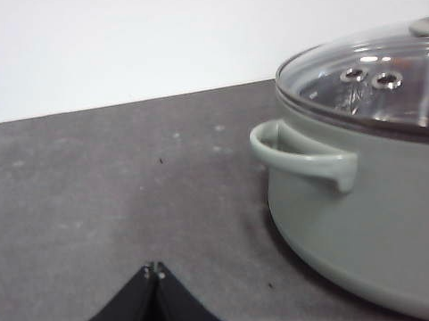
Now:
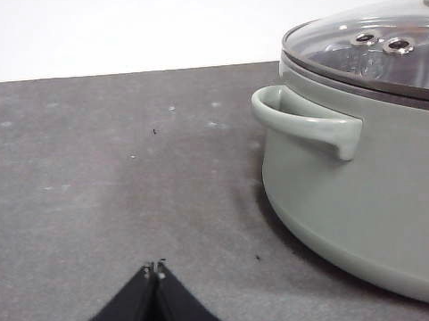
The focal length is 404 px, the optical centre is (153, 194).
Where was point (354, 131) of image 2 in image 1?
[351, 165]
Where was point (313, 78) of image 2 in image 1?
[307, 115]
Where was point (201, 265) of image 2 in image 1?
[214, 297]
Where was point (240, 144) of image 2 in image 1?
[245, 169]
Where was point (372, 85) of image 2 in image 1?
[364, 121]
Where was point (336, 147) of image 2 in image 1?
[335, 181]
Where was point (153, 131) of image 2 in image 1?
[160, 160]
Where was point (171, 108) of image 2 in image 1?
[176, 135]
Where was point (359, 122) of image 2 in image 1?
[355, 157]
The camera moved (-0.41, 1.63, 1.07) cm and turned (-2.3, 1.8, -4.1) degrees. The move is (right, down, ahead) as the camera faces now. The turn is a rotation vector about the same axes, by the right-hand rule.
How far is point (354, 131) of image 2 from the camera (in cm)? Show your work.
Match in image 1: (351, 165)
Lens distortion: small
Without the rotation = (351, 165) rotated by (2.3, -1.8, 4.1) degrees = (338, 163)
Shift in y = 163 − 131 = 32 px
Pixels from centre = 163 − 194 = -31 px
Depth = (focal length × move down − pixels from centre × move ahead) ÷ shift = (404 × 1.63 − (-31) × 1.07) ÷ 32 = (658.52 − (-33.17)) ÷ 32 = 691.69 ÷ 32 = 21.6 cm
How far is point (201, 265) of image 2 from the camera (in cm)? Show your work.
Match in image 1: (214, 297)
Lens distortion: small
Without the rotation = (214, 297) rotated by (2.3, -1.8, 4.1) degrees = (194, 283)
Shift in y = 283 − 265 = 18 px
Pixels from centre = 283 − 194 = 89 px
Depth = (focal length × move down − pixels from centre × move ahead) ÷ shift = (404 × 1.63 − 89 × 1.07) ÷ 18 = (658.52 − 95.23) ÷ 18 = 563.29 ÷ 18 = 31.3 cm
